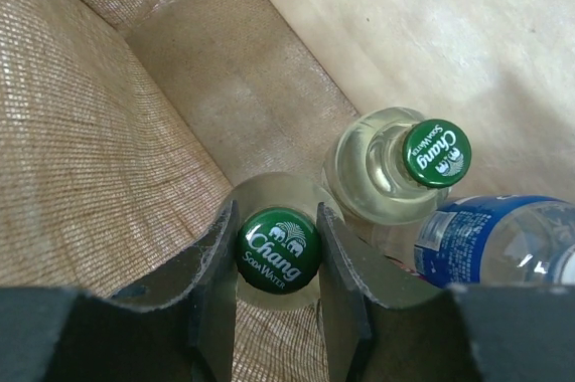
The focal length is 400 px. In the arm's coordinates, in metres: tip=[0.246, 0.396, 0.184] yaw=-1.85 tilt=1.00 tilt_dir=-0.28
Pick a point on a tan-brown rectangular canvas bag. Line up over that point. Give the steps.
Tan-brown rectangular canvas bag: pixel (65, 120)
Spot straight below the gripper: (280, 215)
Offset right in the picture ≈ -0.083 m
Offset up in the picture ≈ 0.036 m
Picture right, in the arm's axes = (cos(yaw), sin(yaw)) = (cos(-1.85), sin(-1.85)) = (-0.276, -0.961)
Picture up, in the arm's axes = (-sin(yaw), cos(yaw)) = (0.961, -0.276)
Move = offset right × picture right + offset up × picture up = -0.083 × (-0.276, -0.961) + 0.036 × (0.961, -0.276) = (0.058, 0.070) m
New position = tip + move = (0.246, 0.396) + (0.058, 0.070) = (0.304, 0.466) m
Length of the move = √(0.058² + 0.070²) = 0.091 m
Lined up to begin with (within 0.02 m)? 0.091 ≥ 0.02, so no
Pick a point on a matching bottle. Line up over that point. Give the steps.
Matching bottle: pixel (408, 170)
Spot straight below the gripper: (280, 215)
Offset right in the picture ≈ 0.049 m
Offset up in the picture ≈ 0.016 m
Picture right, in the arm's axes = (cos(yaw), sin(yaw)) = (cos(-1.85), sin(-1.85)) = (-0.276, -0.961)
Picture up, in the arm's axes = (-sin(yaw), cos(yaw)) = (0.961, -0.276)
Move = offset right × picture right + offset up × picture up = 0.049 × (-0.276, -0.961) + 0.016 × (0.961, -0.276) = (0.002, -0.052) m
New position = tip + move = (0.246, 0.396) + (0.002, -0.052) = (0.248, 0.344) m
Length of the move = √(0.002² + (-0.052)²) = 0.052 m
Lined up to begin with (within 0.02 m)? 0.052 ≥ 0.02, so no
